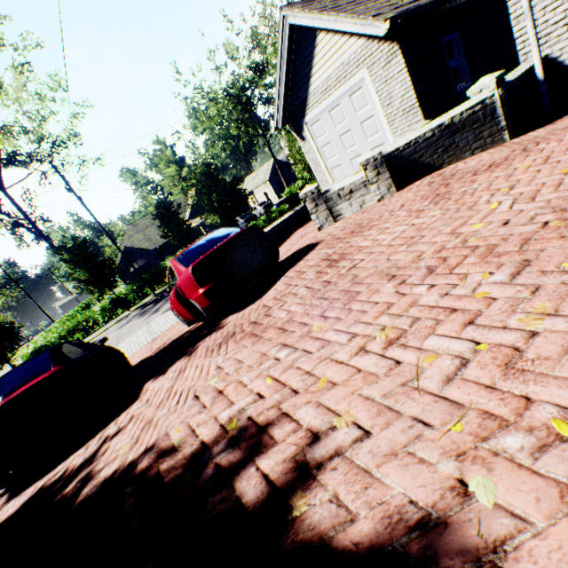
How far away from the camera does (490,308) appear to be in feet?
6.32

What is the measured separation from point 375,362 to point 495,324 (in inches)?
31.0

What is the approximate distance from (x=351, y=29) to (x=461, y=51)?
13.3 ft

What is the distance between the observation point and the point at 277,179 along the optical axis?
44.8m

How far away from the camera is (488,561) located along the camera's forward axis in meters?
0.99

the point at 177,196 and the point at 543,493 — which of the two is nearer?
the point at 543,493

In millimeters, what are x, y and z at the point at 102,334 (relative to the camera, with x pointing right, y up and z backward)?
(-13930, -3849, -21797)

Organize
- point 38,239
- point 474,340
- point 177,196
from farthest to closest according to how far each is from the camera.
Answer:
point 177,196 → point 38,239 → point 474,340

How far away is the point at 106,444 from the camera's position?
3580mm

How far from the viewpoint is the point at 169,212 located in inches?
961

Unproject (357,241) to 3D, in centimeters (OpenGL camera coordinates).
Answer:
(115, 66, -445)

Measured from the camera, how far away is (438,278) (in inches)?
99.1

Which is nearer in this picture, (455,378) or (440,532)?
(440,532)

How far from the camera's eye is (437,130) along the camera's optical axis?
17.0 ft

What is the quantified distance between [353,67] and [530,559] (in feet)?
35.8

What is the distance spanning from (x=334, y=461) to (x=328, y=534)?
1.09 ft

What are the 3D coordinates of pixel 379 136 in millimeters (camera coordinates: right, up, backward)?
(3186, 4935, -9484)

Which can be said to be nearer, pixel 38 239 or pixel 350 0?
pixel 350 0

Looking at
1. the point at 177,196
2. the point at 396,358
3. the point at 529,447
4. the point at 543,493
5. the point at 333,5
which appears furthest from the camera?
the point at 177,196

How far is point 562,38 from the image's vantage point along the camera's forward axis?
5.54 meters

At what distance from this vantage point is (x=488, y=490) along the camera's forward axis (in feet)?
3.75

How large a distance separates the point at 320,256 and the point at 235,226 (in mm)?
13599

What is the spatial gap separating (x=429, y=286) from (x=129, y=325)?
800 inches
